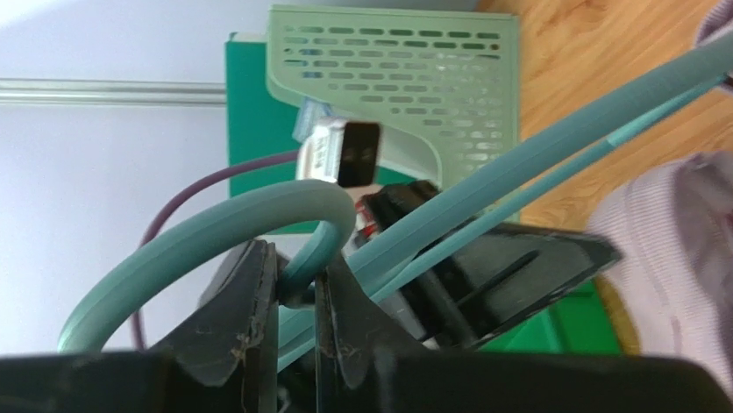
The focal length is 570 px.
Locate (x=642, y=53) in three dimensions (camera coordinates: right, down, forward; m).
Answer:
(0.207, -0.116, 0.448)

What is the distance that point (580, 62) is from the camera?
52.5 cm

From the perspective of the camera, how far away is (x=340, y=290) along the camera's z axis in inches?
4.38

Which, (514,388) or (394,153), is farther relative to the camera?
(394,153)

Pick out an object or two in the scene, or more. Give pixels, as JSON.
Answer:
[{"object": "hanger", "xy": [565, 144]}]

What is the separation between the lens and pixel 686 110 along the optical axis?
40.6 cm

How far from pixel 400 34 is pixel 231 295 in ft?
1.820

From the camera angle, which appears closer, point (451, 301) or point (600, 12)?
point (451, 301)

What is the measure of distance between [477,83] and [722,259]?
400 millimetres

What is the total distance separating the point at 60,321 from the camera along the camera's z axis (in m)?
0.809

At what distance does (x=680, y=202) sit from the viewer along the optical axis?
0.270m

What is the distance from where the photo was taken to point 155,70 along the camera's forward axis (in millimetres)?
872

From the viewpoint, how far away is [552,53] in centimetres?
57.2

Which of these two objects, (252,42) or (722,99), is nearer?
(722,99)

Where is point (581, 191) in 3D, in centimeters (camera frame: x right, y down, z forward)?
(18.9, -1.4, 52.7)

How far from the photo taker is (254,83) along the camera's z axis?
654mm

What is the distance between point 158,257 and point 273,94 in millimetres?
575

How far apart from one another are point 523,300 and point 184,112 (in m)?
0.773
